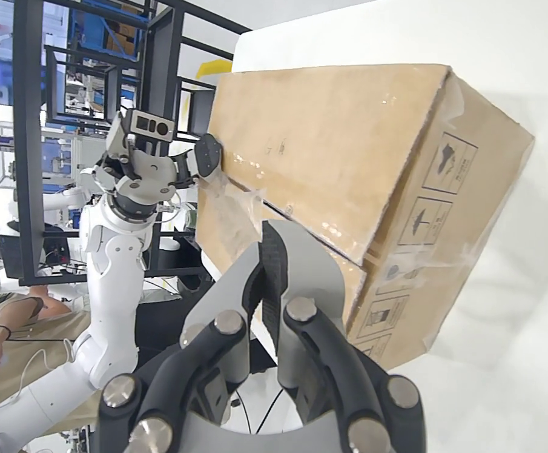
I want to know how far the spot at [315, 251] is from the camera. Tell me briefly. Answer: From where the picture was taken, the spot at [315, 251] is about 9.9 cm away.
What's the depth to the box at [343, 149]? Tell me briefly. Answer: From the viewpoint of this photo, the box at [343, 149] is 21.2 cm away.
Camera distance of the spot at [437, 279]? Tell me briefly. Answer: The spot at [437, 279] appears at a camera distance of 25.2 cm.
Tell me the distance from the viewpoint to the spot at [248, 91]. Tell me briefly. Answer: Looking through the camera, the spot at [248, 91] is about 32.4 cm away.
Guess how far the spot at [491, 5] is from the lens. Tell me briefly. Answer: The spot at [491, 5] is at a depth of 25.8 cm.
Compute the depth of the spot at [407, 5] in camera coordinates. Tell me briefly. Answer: Seen from the camera, the spot at [407, 5] lies at a depth of 32.8 cm.
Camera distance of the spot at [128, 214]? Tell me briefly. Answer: The spot at [128, 214] has a depth from the camera of 40.6 cm.
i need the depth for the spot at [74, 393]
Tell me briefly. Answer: From the lens, the spot at [74, 393] is about 53.5 cm away.
